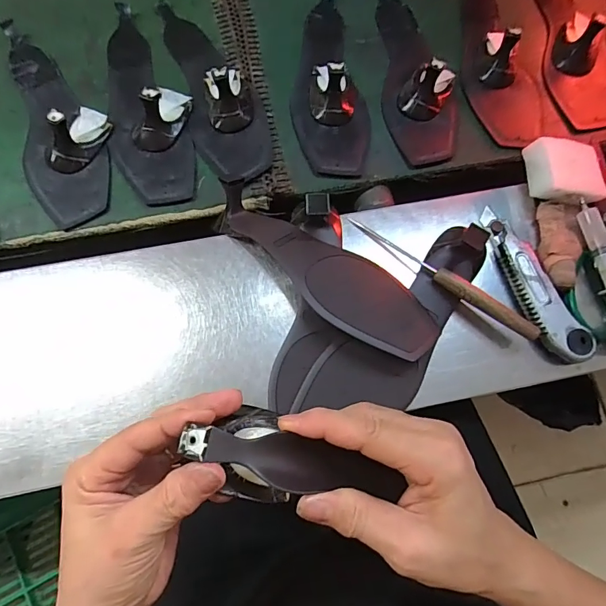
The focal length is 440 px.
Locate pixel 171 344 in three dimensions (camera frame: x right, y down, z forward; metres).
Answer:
(-0.119, 0.038, 0.392)

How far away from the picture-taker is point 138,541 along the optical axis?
8.40 inches

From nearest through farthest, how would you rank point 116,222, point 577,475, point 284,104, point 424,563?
point 424,563
point 116,222
point 284,104
point 577,475

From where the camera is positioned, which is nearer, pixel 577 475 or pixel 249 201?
pixel 249 201

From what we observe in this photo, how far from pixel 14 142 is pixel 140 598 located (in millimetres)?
464

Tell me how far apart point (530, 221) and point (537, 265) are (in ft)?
0.209

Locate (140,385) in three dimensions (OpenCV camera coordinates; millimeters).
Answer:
(-142, 72, 381)

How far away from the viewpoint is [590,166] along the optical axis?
43.8 cm

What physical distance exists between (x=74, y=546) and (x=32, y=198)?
0.360 metres

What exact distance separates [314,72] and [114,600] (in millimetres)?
517

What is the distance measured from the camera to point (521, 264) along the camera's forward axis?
1.339 feet

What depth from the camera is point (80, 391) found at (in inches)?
14.85

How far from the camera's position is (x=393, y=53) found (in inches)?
20.55

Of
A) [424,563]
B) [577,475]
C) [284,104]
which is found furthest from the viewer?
[577,475]

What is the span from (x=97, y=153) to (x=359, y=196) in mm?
284

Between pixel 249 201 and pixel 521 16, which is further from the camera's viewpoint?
pixel 521 16

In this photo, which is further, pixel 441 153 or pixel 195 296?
pixel 441 153

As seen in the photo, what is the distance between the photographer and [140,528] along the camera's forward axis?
21.4 centimetres

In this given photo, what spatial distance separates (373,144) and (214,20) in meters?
0.252

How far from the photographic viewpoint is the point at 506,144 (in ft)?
1.585

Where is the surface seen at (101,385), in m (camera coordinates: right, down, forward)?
(-0.176, 0.072, 0.380)

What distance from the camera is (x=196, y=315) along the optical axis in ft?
1.314

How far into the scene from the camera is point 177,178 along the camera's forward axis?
1.514ft
